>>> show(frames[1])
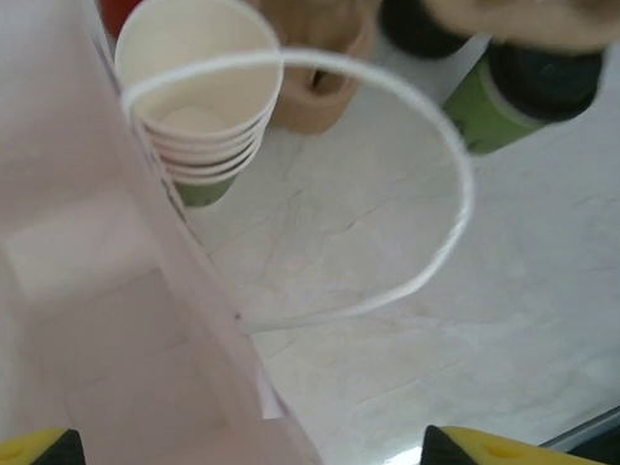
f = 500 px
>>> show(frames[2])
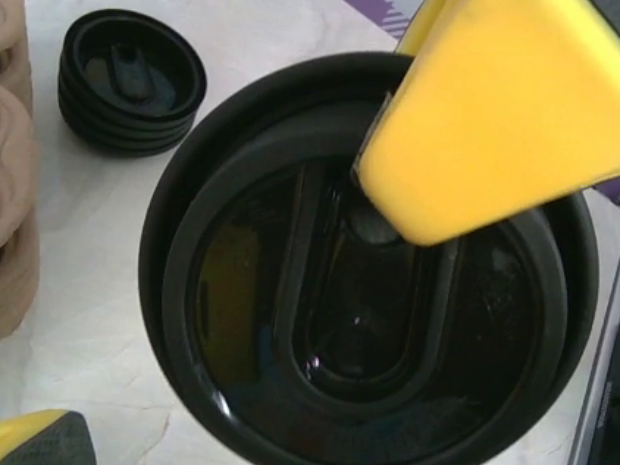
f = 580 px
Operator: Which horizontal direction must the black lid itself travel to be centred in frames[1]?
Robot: Left
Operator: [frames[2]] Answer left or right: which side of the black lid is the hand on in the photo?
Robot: Right
